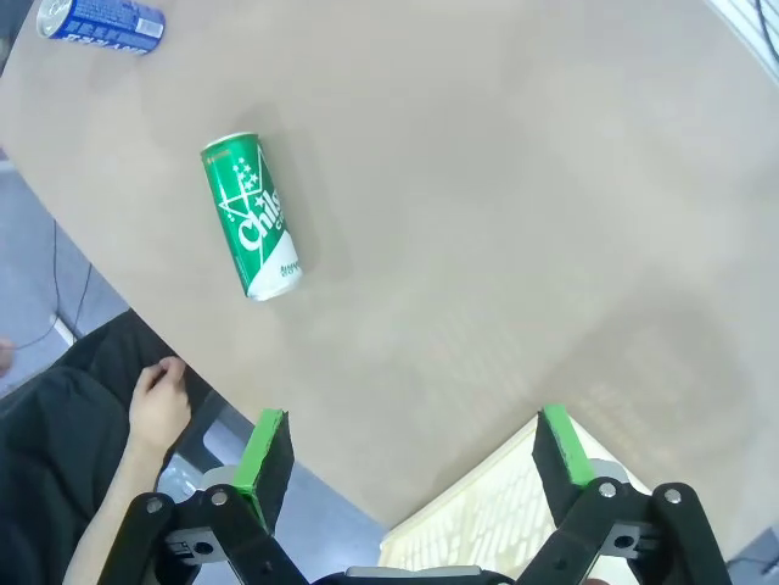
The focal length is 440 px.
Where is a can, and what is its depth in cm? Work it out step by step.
Location: (245, 191)
Edge pixels: (221, 225), (280, 207)
Apparent size = sqrt((280 - 221)^2 + (225 - 207)^2) = 62 px
Real size: about 4.9 cm
Distance = focal length * real size / apparent size = 440 * 4.9 / 62 = 34.8 cm
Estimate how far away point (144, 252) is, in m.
0.410
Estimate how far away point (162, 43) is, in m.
0.343
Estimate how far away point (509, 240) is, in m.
0.336
